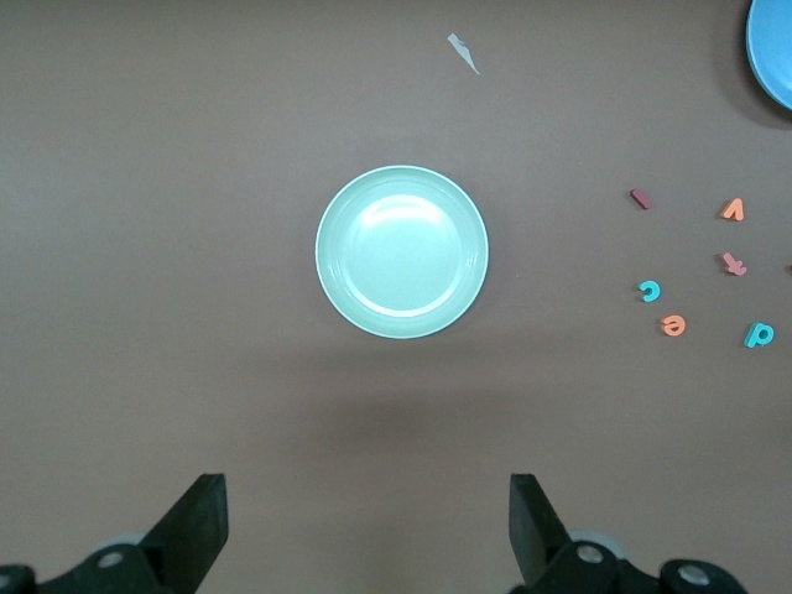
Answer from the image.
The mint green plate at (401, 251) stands 19 mm high.
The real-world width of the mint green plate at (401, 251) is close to 197 mm.
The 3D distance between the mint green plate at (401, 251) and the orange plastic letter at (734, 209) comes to 388 mm.
